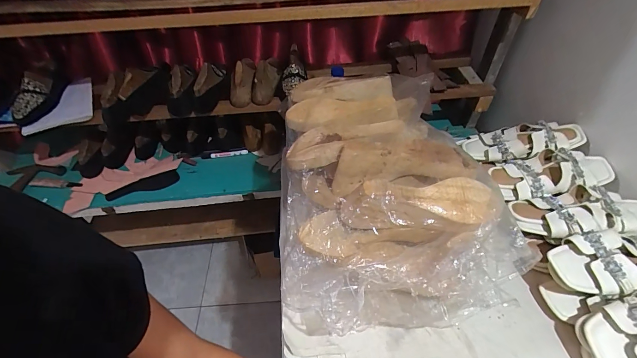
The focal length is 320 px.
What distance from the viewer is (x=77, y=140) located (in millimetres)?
1010

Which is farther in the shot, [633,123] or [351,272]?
[633,123]

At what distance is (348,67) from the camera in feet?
3.448

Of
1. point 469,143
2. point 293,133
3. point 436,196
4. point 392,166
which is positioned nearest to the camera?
point 436,196

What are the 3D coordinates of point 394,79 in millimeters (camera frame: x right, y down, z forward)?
(168, -220, 699)

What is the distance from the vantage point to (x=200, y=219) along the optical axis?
1398 mm

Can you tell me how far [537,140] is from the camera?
2.404ft

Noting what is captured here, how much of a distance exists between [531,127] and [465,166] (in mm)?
425

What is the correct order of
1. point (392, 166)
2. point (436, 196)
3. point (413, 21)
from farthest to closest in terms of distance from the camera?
point (413, 21)
point (392, 166)
point (436, 196)

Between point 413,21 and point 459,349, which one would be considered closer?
point 459,349

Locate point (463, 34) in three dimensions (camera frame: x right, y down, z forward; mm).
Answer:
(497, -497, 1087)

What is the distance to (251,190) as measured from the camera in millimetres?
958

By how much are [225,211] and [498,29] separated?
47.06 inches

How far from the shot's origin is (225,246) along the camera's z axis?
1.521m

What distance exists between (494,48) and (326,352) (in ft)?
3.112

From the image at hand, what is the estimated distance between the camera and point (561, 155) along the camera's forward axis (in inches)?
26.79

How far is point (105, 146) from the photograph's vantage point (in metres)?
1.008

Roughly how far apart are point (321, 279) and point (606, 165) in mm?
669

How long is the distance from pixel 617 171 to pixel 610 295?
29.9cm

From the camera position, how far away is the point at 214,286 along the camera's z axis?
1404 mm

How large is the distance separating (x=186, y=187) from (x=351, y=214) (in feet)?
2.281

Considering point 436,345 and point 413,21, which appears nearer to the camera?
point 436,345

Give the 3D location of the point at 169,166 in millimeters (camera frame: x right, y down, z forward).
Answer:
(-478, -41, 1012)
